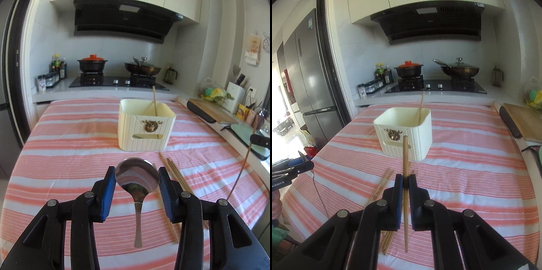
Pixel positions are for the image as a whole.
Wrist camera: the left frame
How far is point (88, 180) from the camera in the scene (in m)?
0.285

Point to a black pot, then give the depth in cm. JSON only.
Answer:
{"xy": [92, 64], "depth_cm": 81.7}

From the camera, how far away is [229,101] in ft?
2.783

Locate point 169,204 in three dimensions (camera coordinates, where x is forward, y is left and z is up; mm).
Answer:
(73, -22, -45)

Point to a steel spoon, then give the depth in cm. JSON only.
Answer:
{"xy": [137, 178], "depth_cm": 11.4}

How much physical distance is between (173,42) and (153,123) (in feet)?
4.424

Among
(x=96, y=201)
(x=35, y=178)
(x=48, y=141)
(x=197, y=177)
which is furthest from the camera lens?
(x=48, y=141)

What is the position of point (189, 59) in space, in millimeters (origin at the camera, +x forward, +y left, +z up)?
(1000, -517, 726)

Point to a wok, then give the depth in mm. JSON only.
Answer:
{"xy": [142, 68], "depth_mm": 888}

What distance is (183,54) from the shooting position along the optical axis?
1.053 metres

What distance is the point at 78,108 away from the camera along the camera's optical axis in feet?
1.966

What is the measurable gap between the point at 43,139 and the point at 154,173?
0.428 m

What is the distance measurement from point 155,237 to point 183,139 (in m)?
0.385

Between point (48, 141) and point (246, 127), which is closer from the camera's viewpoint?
point (48, 141)

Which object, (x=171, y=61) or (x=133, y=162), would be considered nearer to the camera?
(x=133, y=162)

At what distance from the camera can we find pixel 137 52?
1.142 metres

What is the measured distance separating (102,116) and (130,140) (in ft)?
0.804

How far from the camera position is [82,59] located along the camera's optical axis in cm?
81.0

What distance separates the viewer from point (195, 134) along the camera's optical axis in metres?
0.540

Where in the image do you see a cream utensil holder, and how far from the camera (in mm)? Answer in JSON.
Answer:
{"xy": [147, 124], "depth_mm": 349}

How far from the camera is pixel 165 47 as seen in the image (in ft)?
3.824
